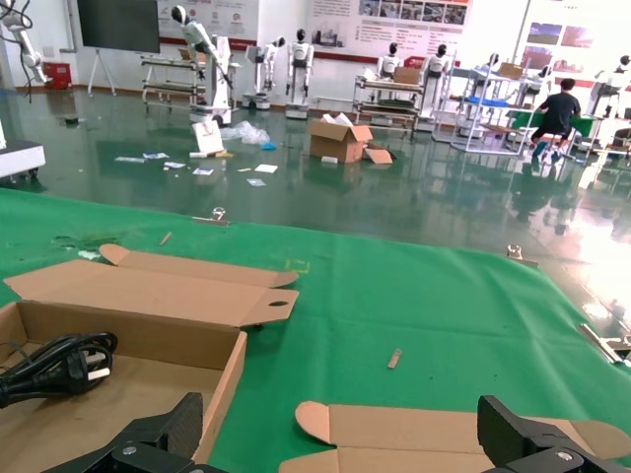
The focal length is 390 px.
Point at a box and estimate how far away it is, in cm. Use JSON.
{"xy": [340, 142], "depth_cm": 398.9}
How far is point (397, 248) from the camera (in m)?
0.72
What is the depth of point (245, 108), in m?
6.16
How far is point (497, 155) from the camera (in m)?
4.98
